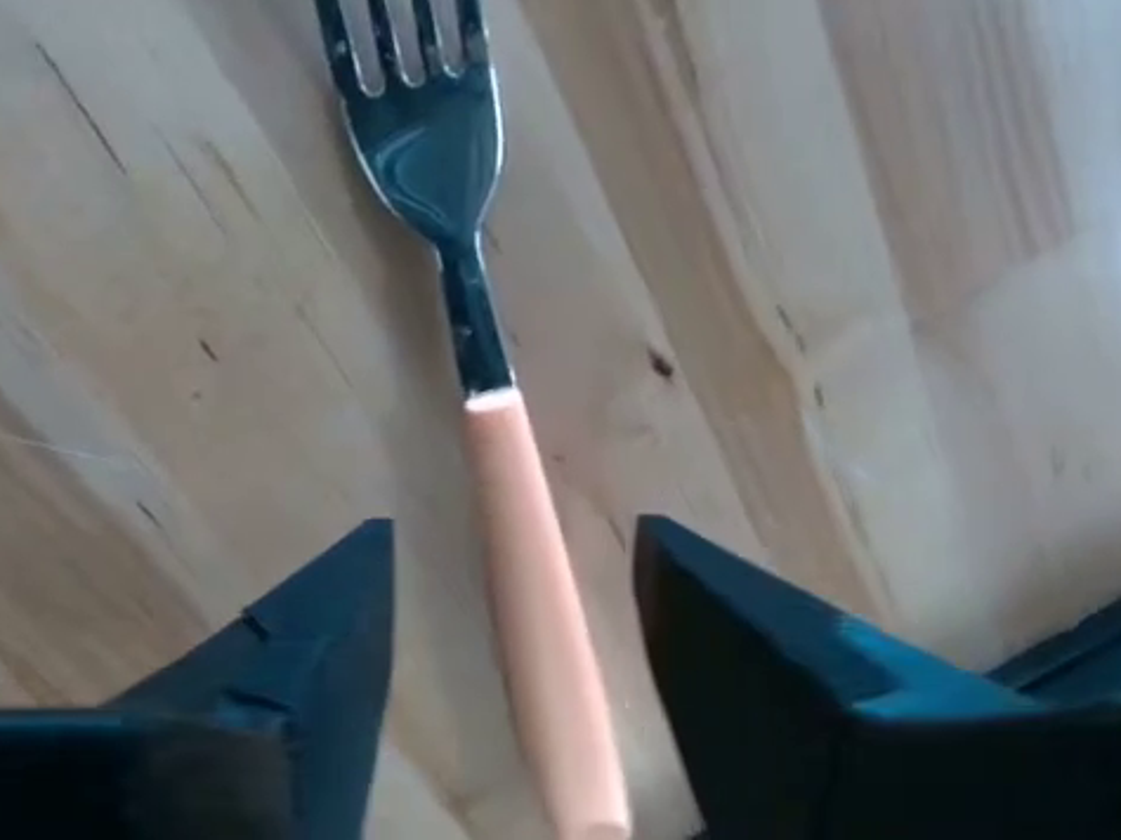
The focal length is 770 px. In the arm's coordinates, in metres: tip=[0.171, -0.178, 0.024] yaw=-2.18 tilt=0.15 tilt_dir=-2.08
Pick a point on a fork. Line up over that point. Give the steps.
Fork: at (484, 440)
Spot straight below the gripper: (477, 455)
Offset right in the picture: about 0.002 m
Offset up in the picture: about 0.003 m
Picture right, in the arm's axes = (cos(yaw), sin(yaw)) = (cos(-2.18), sin(-2.18)) = (-0.572, -0.820)
Picture up, in the arm's axes = (-sin(yaw), cos(yaw)) = (0.820, -0.572)
Move = offset right * picture right + offset up * picture up = 0.002 * (-0.572, -0.820) + 0.003 * (0.820, -0.572) = (0.001, -0.003) m
Target = tip + move = (0.171, -0.178) + (0.001, -0.003) = (0.172, -0.181) m
Length of the move = sqrt(0.001^2 + (-0.003)^2) = 0.003 m
Lined up already (within 0.02 m)? 0.003 < 0.02, so yes
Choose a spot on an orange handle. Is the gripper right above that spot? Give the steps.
Orange handle: at (536, 628)
Spot straight below the gripper: (477, 455)
Offset right in the picture: about 0.013 m
Offset up in the picture: about -0.037 m
Picture right, in the arm's axes = (cos(yaw), sin(yaw)) = (cos(-2.18), sin(-2.18)) = (-0.572, -0.820)
Picture up, in the arm's axes = (-sin(yaw), cos(yaw)) = (0.820, -0.572)
Move = offset right * picture right + offset up * picture up = 0.013 * (-0.572, -0.820) + (-0.037) * (0.820, -0.572) = (-0.038, 0.011) m
Target = tip + move = (0.171, -0.178) + (-0.038, 0.011) = (0.133, -0.167) m
Length of the move = sqrt((-0.038)^2 + 0.011^2) = 0.040 m
Lined up (within 0.02 m)? 0.040 >= 0.02, so no
